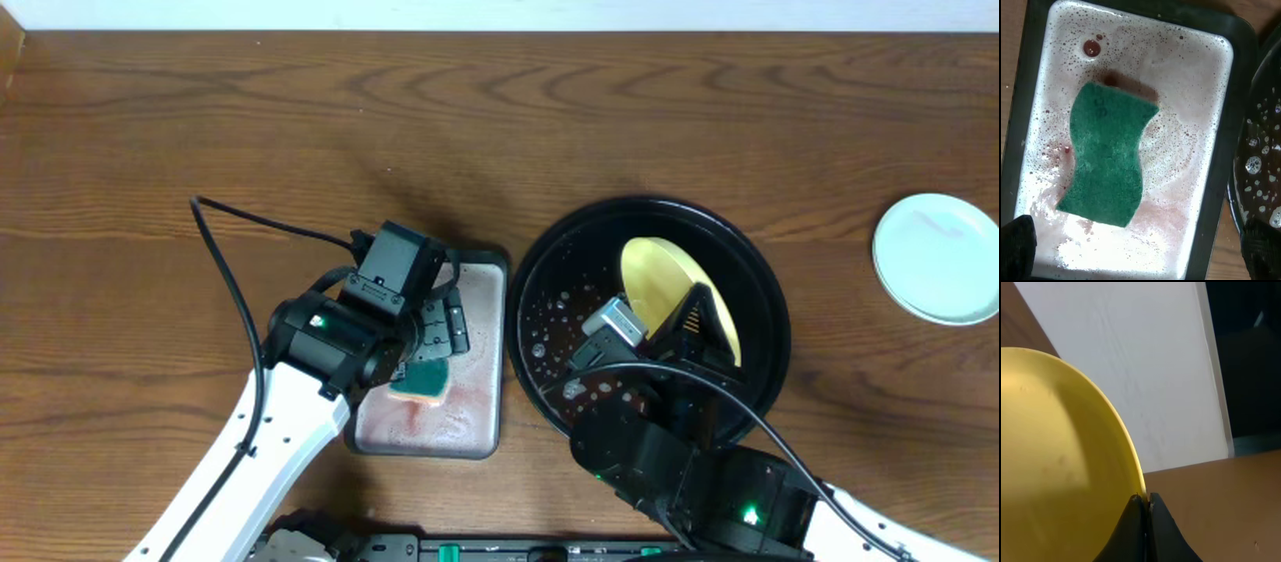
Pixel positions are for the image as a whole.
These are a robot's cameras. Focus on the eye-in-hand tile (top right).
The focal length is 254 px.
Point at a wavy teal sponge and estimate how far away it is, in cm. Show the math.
Location: (1109, 156)
Edge pixels: (1093, 220), (1119, 89)
Apparent size = √((1119 - 1093)² + (220 - 89)²) = 134 px
Real size ≈ 11.4 cm
Depth = focal length · real size / apparent size = 254 · 11.4 / 134 = 21.6 cm
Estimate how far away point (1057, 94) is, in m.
0.225
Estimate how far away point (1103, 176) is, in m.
0.217
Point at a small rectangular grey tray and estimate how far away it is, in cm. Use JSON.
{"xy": [1013, 140], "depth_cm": 22.6}
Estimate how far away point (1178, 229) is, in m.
0.254
